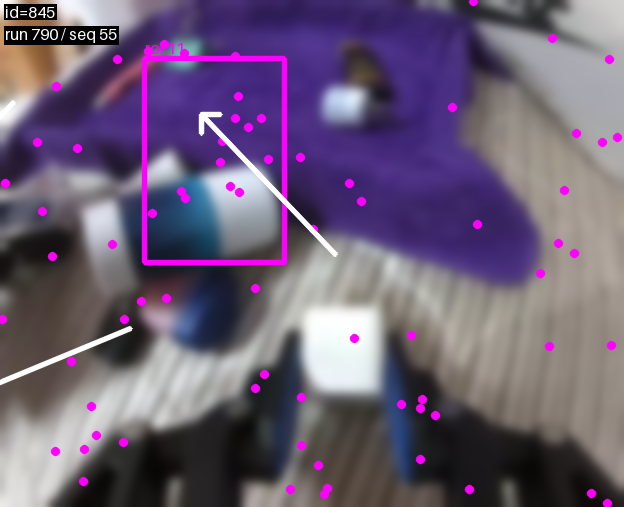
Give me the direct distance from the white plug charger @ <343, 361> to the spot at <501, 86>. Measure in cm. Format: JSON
{"estimate_cm": 23.9}
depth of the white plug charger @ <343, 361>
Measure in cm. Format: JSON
{"estimate_cm": 9.9}
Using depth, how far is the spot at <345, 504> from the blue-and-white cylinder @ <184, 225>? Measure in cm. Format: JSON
{"estimate_cm": 11.4}
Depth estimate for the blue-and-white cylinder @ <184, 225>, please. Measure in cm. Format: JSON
{"estimate_cm": 11.9}
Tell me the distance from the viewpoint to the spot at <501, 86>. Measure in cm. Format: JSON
{"estimate_cm": 21.5}
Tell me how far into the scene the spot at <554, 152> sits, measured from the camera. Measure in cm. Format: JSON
{"estimate_cm": 17.4}
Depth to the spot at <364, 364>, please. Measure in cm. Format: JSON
{"estimate_cm": 9.8}
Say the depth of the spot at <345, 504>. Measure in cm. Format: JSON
{"estimate_cm": 9.8}
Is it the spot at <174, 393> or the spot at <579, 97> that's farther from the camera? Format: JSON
{"estimate": "spot at <579, 97>"}
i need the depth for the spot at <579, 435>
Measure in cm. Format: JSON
{"estimate_cm": 9.4}
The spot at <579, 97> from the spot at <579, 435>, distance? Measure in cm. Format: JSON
{"estimate_cm": 19.1}
